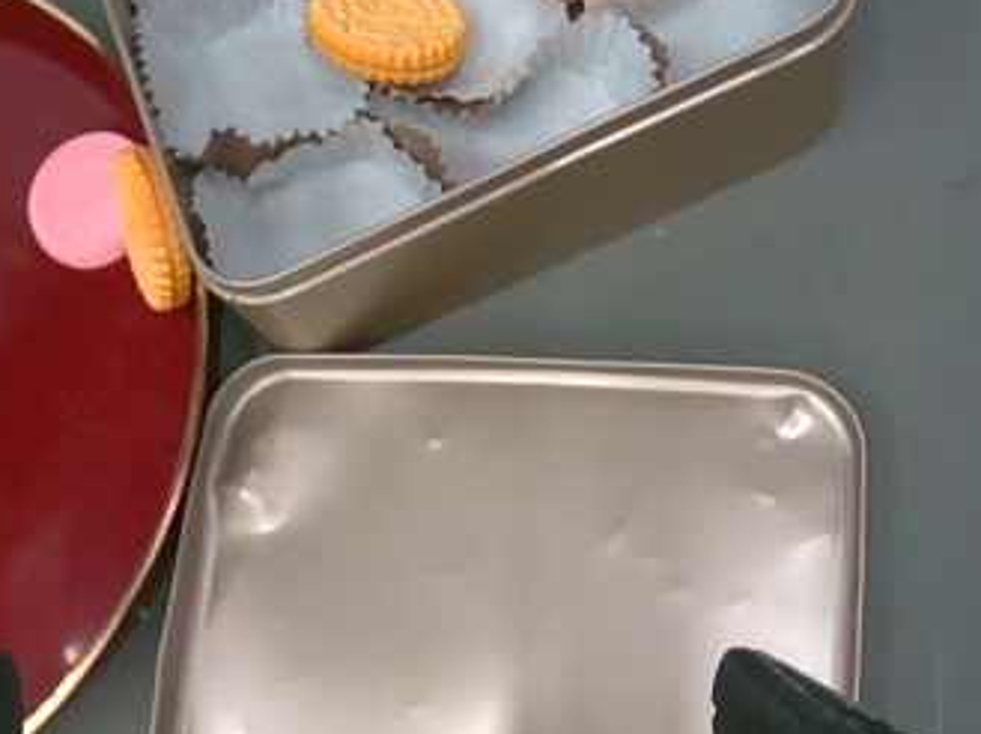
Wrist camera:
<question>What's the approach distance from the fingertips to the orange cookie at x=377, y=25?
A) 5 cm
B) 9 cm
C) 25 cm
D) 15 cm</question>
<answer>C</answer>
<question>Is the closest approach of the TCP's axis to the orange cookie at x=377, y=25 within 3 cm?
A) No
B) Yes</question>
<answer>A</answer>
